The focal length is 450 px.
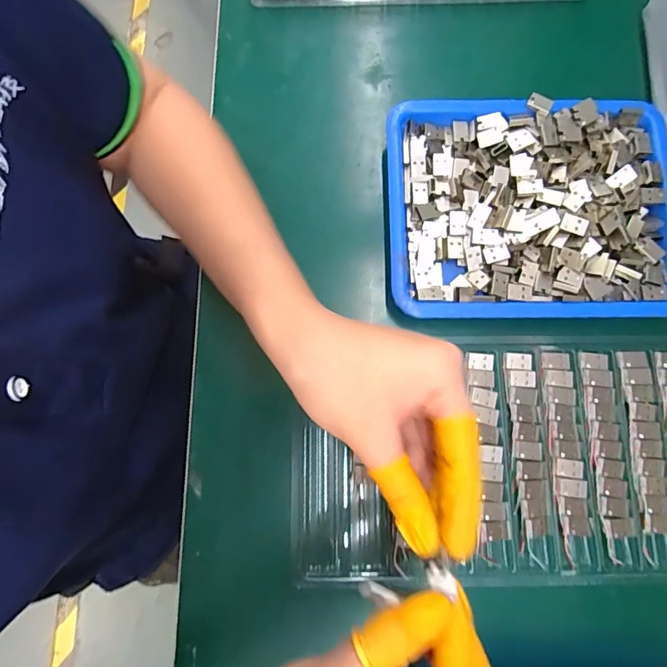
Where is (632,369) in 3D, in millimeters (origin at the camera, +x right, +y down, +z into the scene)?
(217, 26, 326)

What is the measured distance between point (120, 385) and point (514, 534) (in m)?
0.274

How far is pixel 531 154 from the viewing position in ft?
1.099

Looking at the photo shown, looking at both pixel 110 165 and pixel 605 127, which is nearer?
pixel 110 165

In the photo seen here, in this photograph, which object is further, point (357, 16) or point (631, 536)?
point (357, 16)

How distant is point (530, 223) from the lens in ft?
1.070

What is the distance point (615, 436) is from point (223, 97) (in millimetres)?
397

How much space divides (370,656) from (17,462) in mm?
169

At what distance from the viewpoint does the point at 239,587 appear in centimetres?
31.3

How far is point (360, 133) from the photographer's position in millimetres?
368

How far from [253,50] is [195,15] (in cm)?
129.5

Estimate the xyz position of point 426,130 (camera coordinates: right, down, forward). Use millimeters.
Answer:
(74, -162, 351)

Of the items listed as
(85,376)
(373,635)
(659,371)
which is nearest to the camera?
(373,635)

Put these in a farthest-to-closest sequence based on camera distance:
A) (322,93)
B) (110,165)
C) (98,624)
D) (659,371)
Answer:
1. (98,624)
2. (322,93)
3. (659,371)
4. (110,165)

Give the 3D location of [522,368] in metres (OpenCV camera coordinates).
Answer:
(0.137, 0.025, 0.326)

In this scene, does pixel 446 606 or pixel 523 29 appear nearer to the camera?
pixel 446 606

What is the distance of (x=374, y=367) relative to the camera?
0.198m

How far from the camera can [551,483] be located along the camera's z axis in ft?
1.027

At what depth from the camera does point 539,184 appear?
326mm

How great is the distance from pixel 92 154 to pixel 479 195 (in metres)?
0.265

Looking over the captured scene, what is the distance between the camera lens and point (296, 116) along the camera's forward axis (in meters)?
0.371

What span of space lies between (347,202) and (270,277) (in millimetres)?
166

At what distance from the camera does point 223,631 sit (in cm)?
30.8
